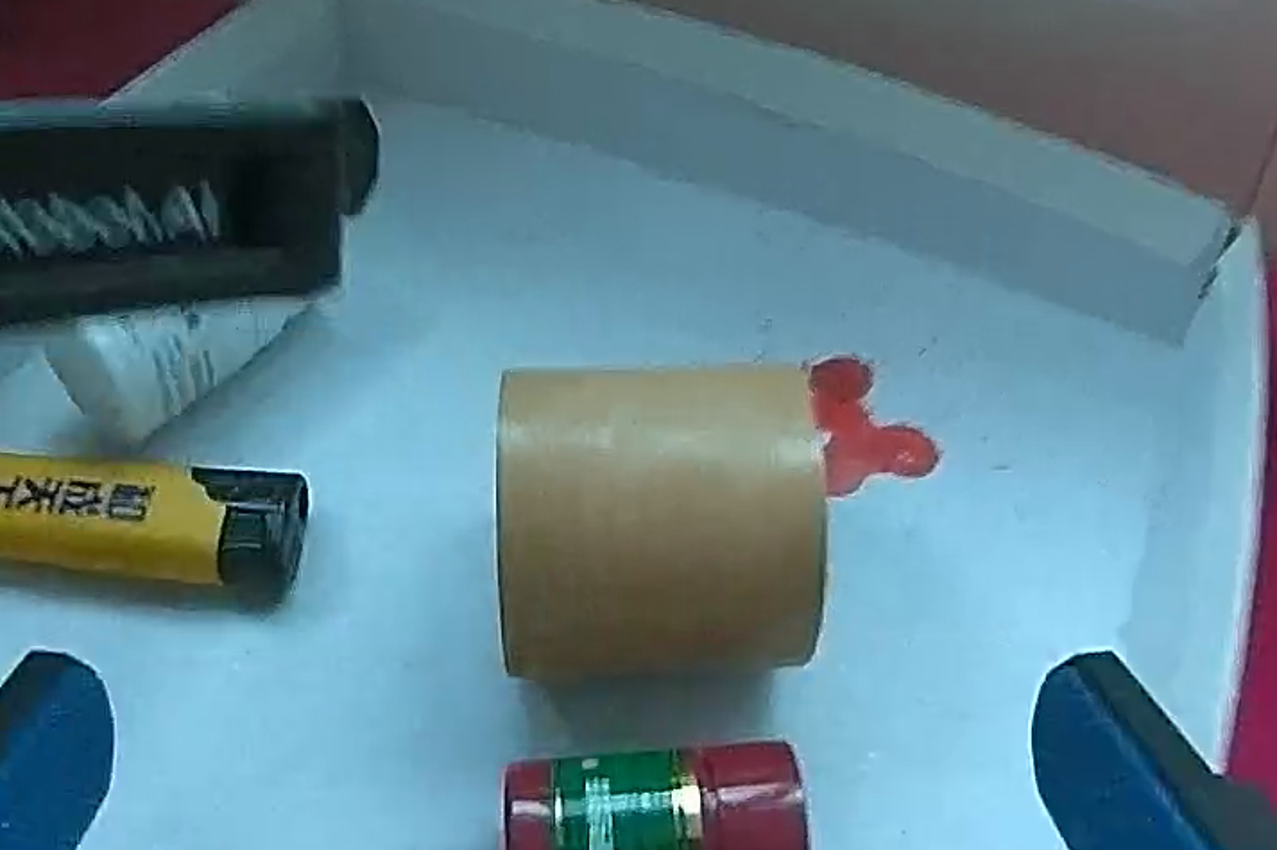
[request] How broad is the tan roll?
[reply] 5 cm
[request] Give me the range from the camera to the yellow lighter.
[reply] 19 cm
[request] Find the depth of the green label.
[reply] 14 cm
